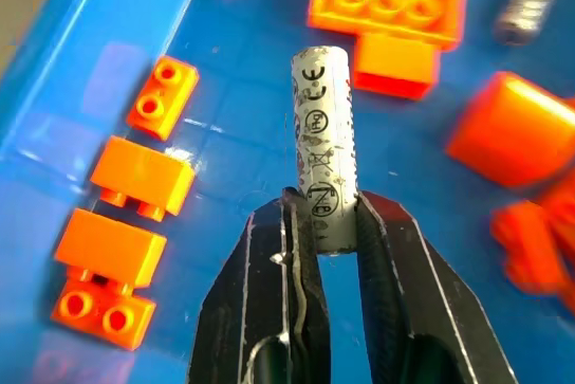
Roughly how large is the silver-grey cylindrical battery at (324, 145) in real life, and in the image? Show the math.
Physical size ~ 4.7 cm
Edge pixels: (319, 46), (331, 252)
Size in the image = sqrt((331 - 319)**2 + (252 - 46)**2) = 206 px
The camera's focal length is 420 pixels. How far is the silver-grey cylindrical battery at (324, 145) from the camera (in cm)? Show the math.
Distance = focal length * physical size / size in the image = 420 * 4.7 / 206 = 9.6 cm
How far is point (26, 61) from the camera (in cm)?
11.9
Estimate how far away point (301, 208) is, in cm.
8.5
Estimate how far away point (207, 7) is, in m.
0.179
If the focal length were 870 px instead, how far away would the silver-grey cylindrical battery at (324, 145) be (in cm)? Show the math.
Distance = focal length * physical size / size in the image = 870 * 4.7 / 206 = 19.8 cm
